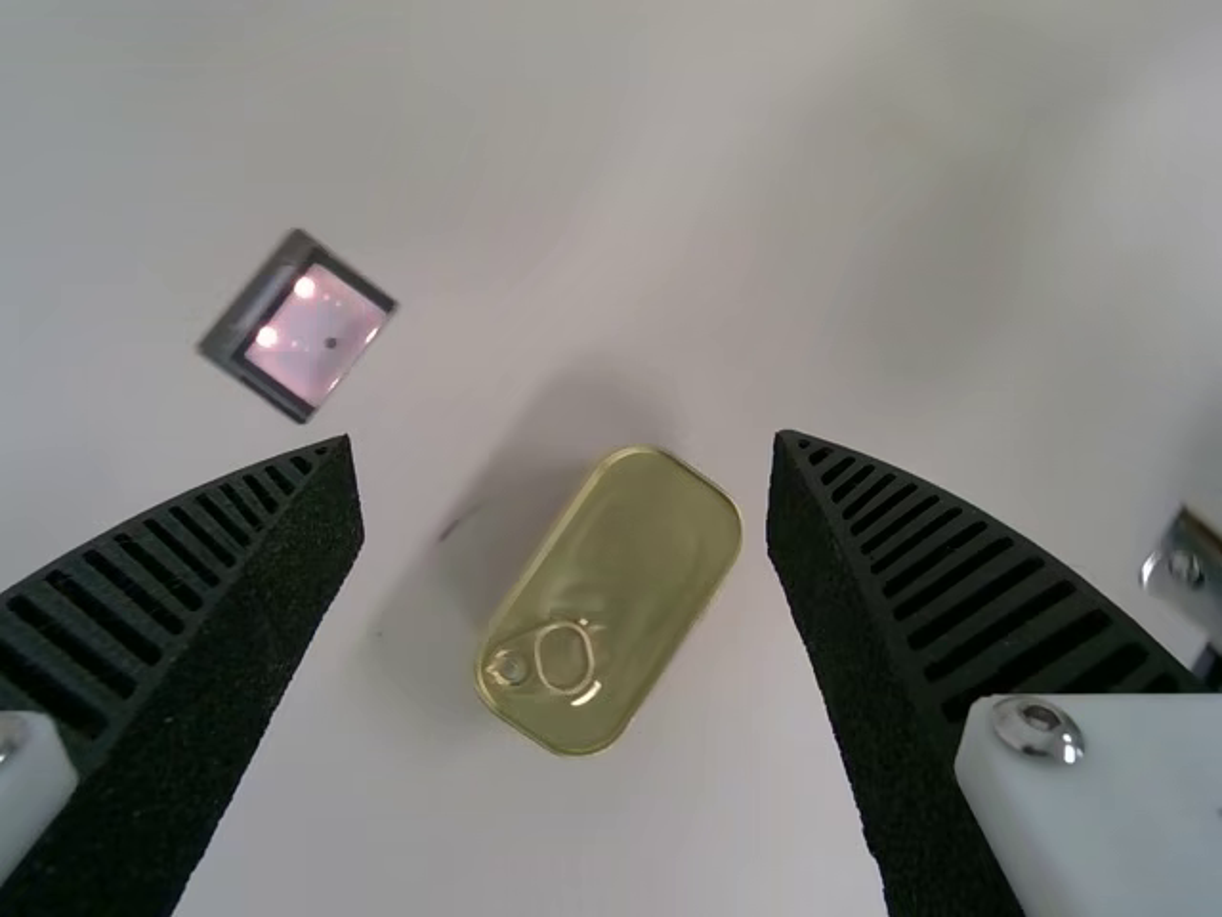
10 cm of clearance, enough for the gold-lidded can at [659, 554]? Yep
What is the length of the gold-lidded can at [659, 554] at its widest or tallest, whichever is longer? About 10.6 cm
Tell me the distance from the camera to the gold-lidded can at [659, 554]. About 25.8 cm
